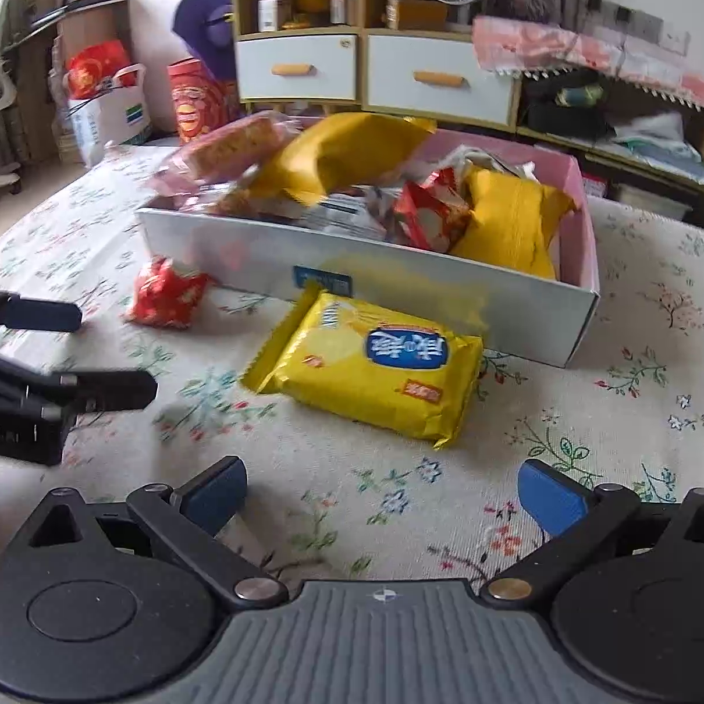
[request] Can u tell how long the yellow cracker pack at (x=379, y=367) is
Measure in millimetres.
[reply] 86 millimetres
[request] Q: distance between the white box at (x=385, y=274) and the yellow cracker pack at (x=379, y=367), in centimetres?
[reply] 5 centimetres
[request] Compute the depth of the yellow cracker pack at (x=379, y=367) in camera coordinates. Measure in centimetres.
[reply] 17 centimetres
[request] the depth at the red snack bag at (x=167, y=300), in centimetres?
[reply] 19 centimetres
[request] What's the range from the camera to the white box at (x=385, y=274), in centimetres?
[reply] 19 centimetres
